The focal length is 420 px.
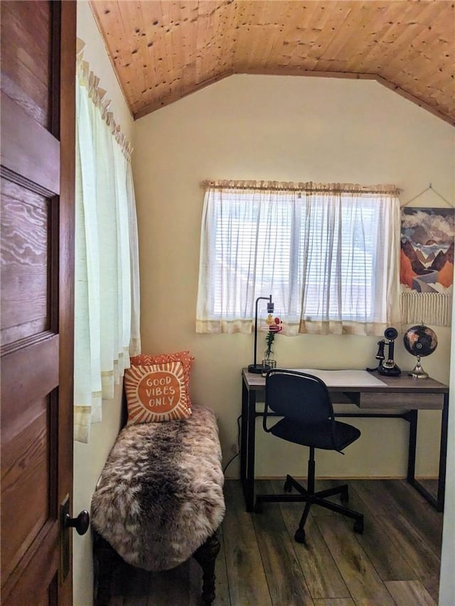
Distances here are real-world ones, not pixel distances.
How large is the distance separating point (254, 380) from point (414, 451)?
1442mm

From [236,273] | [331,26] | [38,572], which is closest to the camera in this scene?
[38,572]

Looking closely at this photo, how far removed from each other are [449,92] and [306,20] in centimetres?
114

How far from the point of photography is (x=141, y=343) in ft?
9.91

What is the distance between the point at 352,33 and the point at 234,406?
8.42ft

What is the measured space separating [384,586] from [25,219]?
2.36m

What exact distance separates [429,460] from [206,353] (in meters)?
1.92

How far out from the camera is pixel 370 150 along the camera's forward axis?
3076 millimetres

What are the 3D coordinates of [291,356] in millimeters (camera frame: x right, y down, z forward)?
(481, 409, 3148)

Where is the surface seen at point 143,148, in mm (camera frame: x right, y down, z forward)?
(-602, -1103, 2975)

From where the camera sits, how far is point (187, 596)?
2.01 meters

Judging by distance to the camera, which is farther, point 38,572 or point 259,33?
point 259,33

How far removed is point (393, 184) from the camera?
3086 mm

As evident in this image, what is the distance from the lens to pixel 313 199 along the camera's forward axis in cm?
303

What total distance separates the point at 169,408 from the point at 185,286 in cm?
88

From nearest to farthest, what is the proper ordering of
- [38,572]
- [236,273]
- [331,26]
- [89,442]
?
[38,572] < [89,442] < [331,26] < [236,273]

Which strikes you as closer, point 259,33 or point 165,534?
point 165,534

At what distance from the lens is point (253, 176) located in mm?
3039

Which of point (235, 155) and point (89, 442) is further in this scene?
point (235, 155)

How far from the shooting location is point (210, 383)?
3121mm

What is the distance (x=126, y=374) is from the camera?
274 cm

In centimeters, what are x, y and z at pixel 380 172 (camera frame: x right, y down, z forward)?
(114, -97, 309)

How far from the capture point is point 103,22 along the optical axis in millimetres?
1804
